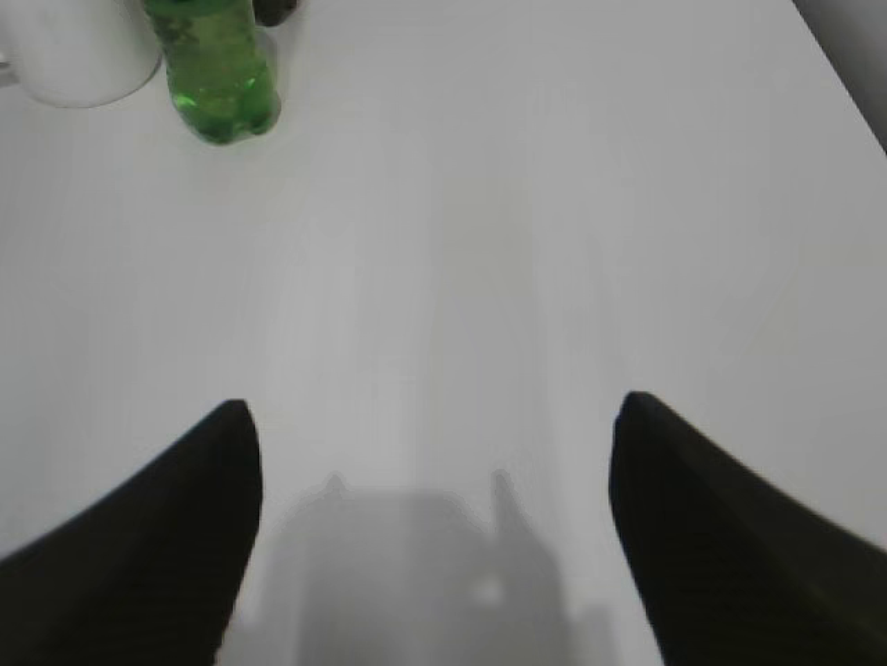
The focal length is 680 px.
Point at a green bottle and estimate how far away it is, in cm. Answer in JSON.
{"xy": [219, 77], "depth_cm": 37.4}
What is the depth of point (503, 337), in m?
0.328
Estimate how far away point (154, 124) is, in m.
0.416
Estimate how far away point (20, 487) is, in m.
0.287
